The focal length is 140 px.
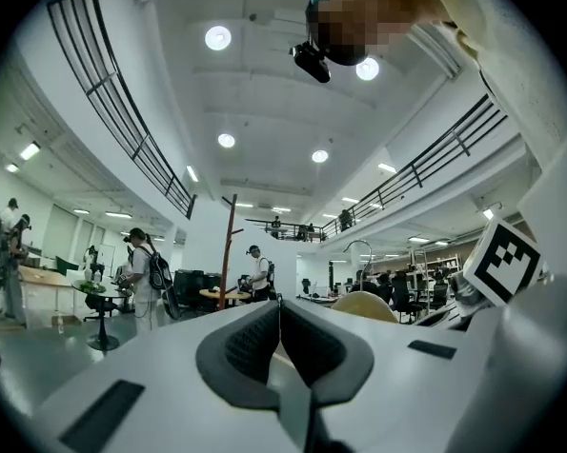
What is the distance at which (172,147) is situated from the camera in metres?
3.479

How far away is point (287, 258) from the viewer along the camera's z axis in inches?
219.95

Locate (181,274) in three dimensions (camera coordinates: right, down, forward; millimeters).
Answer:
(-3053, 1426, 3637)

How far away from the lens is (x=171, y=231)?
12.618 feet

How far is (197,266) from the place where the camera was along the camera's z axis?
14.439ft

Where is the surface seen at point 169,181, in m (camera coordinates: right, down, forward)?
(-3.403, -1.386, 3.543)

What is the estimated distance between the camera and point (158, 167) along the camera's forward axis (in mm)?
2899

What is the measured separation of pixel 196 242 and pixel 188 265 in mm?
876

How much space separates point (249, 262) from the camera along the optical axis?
506.3cm

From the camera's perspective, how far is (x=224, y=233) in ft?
17.000

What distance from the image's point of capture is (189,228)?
465.6cm

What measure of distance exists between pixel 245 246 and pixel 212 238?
1.251m

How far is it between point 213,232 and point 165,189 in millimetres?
2290

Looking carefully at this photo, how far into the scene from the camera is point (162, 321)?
2177mm

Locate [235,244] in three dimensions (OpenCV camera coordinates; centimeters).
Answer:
(-177.5, 65.3, 517.5)

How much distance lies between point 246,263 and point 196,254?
5.934 feet
